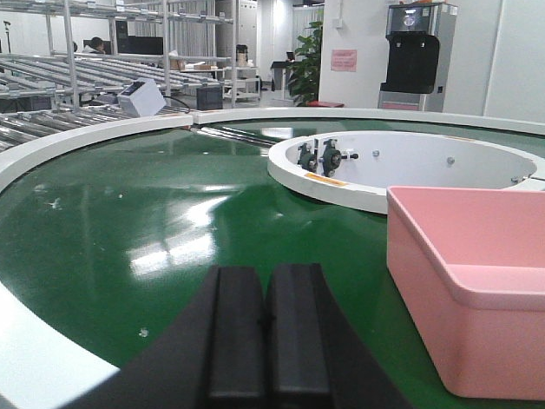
Input: For the log: distance between the spot at [380, 158] and the spot at [170, 217] (centimetres)?
Output: The 3D distance between the spot at [380, 158] and the spot at [170, 217] comes to 73.5 cm.
Input: Give me the depth of the spot at [537, 364]. [centimetres]
Output: From where the picture was taken, the spot at [537, 364] is about 31.0 cm away.
Input: Tell me if the spot at [382, 274] is nearer to the camera than 24 cm. True or false?
Output: false
Input: What distance is the spot at [246, 139] from the camera at (centimetres)?
Output: Looking through the camera, the spot at [246, 139] is about 120.7 cm away.
Input: Work out how far the spot at [170, 217] is from the camera's viewpoint. [centimetres]
Output: The depth at the spot at [170, 217] is 64.3 cm.
Input: Estimate the distance that separates the spot at [60, 314] and the spot at [246, 139]. [centimetres]
Output: Straight-line distance, the spot at [60, 314] to the spot at [246, 139]: 85.9 cm.
Input: What's the camera depth reading for the spot at [445, 174] (centimetres)?
Output: The range from the camera to the spot at [445, 174] is 115.8 cm.
